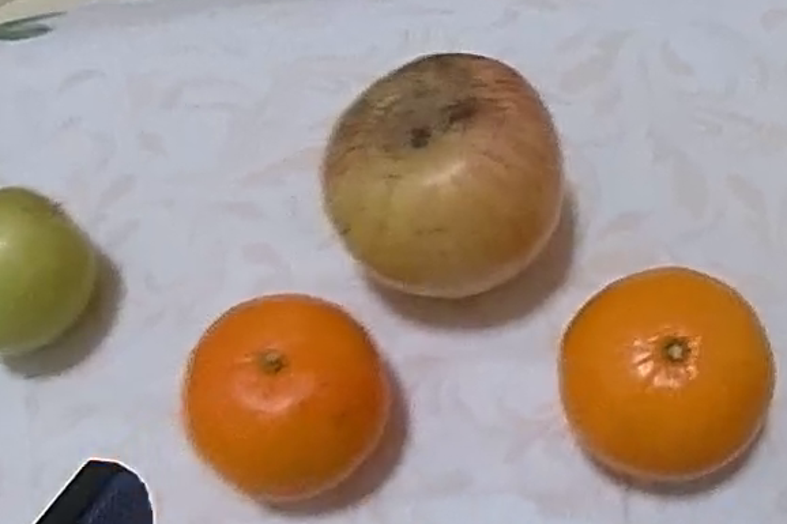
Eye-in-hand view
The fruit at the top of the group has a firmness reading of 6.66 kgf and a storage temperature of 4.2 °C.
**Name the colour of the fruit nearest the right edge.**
Orange.

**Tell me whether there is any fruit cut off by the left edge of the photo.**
Yes, there is.

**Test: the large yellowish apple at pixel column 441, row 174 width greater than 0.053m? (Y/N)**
Y

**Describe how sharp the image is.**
Somewhat soft, with smoothed detail.

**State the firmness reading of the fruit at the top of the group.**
Its firmness reading is 6.66 kgf.

